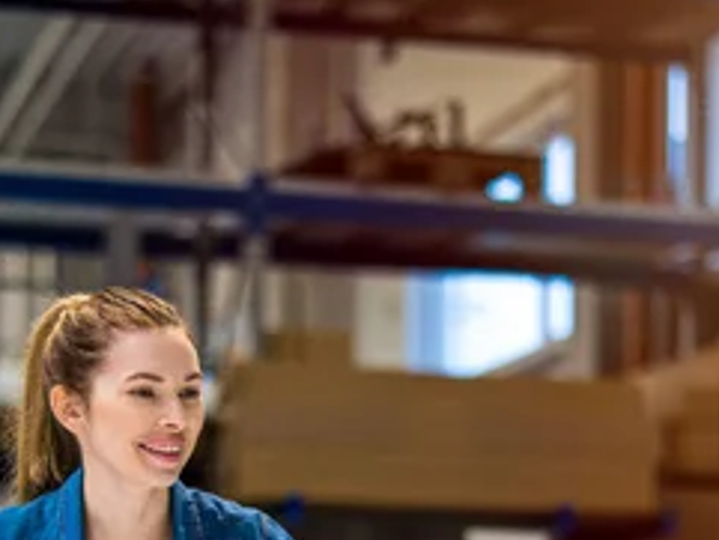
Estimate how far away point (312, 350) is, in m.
4.95
